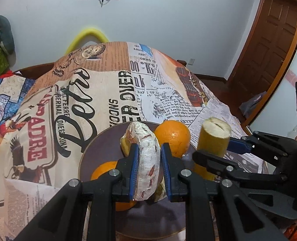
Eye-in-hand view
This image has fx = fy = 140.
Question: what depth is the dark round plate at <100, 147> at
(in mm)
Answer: ~198 mm

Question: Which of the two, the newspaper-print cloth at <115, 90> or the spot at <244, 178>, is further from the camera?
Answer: the newspaper-print cloth at <115, 90>

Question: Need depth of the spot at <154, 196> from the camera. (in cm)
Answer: ~15.9 cm

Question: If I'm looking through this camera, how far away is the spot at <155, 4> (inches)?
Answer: ~37.2 in

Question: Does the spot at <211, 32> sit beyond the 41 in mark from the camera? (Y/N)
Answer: Y

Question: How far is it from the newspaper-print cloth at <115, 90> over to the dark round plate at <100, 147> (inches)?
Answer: ~7.4 in

